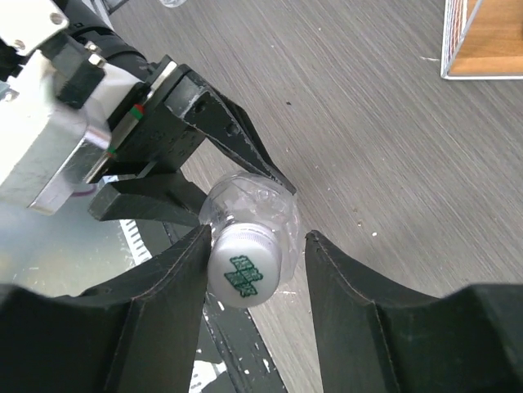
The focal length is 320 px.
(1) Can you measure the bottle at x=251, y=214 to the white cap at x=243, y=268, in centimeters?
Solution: 4.2 centimeters.
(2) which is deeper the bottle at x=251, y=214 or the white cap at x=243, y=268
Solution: The bottle.
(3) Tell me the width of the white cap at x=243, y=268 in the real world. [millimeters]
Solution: 29 millimeters.
